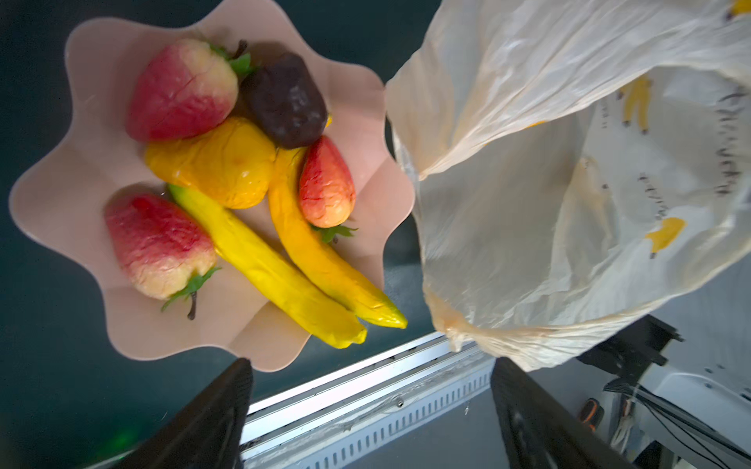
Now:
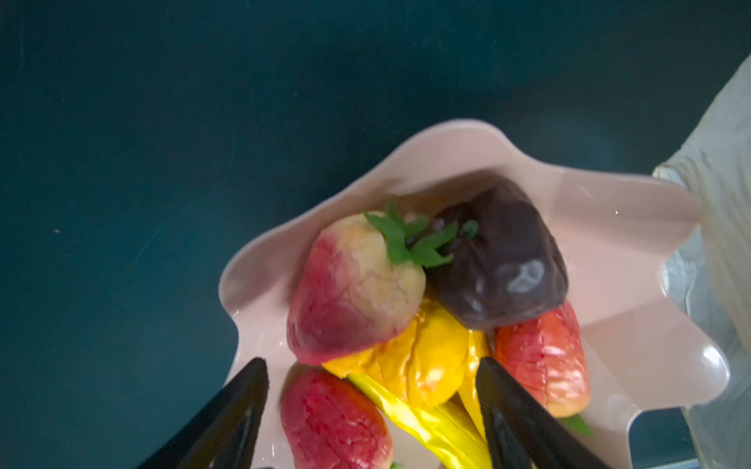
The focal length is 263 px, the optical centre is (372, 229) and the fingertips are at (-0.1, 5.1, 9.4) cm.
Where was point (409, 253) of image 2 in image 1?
[228, 62]
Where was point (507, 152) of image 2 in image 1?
[290, 32]
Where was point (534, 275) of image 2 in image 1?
[303, 99]
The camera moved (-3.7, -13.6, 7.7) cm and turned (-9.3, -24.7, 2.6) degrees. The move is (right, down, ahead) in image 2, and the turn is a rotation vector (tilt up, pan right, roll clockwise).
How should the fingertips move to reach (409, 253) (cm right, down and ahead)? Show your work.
In image 1: (228, 62)
Lens distortion: small, but non-square pixels can throw off triangulation
Depth by eye ≈ 10.3 cm
Right of the camera = (x − centre x) × depth ÷ focal length = (409 − 372) × 10.3 ÷ 263 = 1.4 cm
Down from the camera = (y − centre y) × depth ÷ focal length = (253 − 229) × 10.3 ÷ 263 = 0.9 cm
Offset = (right, down, depth) − fingertips = (1.4, 0.9, 10.3) − (-0.1, 5.1, 9.4) = (1.5, -4.2, 0.9) cm
If I closed now, would that point be between the fingertips? no
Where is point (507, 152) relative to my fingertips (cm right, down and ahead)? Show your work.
In image 1: (290, 32)
Lens distortion: small, but non-square pixels can throw off triangulation
Depth by eye ≈ 10.3 cm
Right of the camera ≈ 5.3 cm
Down from the camera ≈ -2.8 cm
Offset = (right, down, depth) − fingertips = (5.3, -2.8, 10.3) − (-0.1, 5.1, 9.4) = (5.4, -7.9, 0.9) cm
If I closed now, would that point be between the fingertips? no
